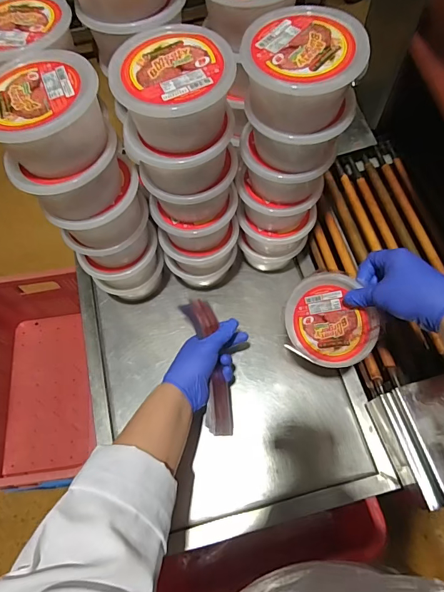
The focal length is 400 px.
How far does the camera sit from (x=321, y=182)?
535mm

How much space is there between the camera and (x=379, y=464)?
0.56 m

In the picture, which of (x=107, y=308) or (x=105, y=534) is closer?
(x=105, y=534)

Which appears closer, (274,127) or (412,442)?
(274,127)

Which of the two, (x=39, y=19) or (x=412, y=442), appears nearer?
(x=39, y=19)

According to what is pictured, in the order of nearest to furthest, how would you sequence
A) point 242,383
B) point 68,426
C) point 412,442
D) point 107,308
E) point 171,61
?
point 171,61
point 412,442
point 242,383
point 107,308
point 68,426

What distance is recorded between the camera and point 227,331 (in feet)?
1.76

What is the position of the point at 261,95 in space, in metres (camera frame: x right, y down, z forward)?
(0.040, -0.206, 0.407)

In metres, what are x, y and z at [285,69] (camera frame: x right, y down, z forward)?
(0.059, -0.210, 0.367)

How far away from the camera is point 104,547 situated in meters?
0.34

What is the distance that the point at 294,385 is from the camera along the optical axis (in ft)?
2.00

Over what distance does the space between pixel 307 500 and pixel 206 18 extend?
636mm

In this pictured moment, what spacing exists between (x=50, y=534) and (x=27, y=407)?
0.94m

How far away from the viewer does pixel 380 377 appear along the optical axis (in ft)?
1.83

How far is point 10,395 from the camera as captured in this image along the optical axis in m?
1.18

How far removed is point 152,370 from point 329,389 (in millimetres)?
280

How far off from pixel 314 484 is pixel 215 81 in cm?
52.1

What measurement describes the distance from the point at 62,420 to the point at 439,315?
1087 millimetres

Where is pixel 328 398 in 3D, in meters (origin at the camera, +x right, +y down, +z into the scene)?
(0.162, 0.155, 0.600)

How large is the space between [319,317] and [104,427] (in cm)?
35.8

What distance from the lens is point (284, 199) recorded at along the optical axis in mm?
540

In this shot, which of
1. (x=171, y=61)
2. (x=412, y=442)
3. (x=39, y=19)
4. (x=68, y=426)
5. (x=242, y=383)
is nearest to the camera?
(x=171, y=61)

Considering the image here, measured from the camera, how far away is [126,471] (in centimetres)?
37.8
